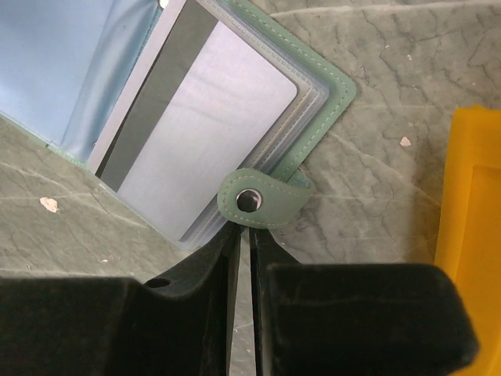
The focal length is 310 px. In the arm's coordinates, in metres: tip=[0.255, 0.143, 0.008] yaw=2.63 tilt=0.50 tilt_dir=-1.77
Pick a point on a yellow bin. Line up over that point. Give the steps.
Yellow bin: at (468, 247)
Spot straight below the gripper: (250, 218)
Error right in the picture ≈ 0.081 m
Error up in the picture ≈ 0.015 m (as if seen from straight overhead; perspective puts the point's pixel below the landing spot)
Picture right, in the arm's axes = (cos(yaw), sin(yaw)) = (cos(2.63), sin(2.63)) = (-0.872, 0.490)
Picture up, in the arm's axes = (-sin(yaw), cos(yaw)) = (-0.490, -0.872)
Move = error right * picture right + error up * picture up = 0.081 * (-0.872, 0.490) + 0.015 * (-0.490, -0.872) = (-0.078, 0.027) m
Target = tip + move = (0.255, 0.143) + (-0.078, 0.027) = (0.177, 0.170) m
Distance to move = sqrt((-0.078)^2 + 0.027^2) = 0.083 m
Already lined up (within 0.02 m)? 0.083 >= 0.02, so no
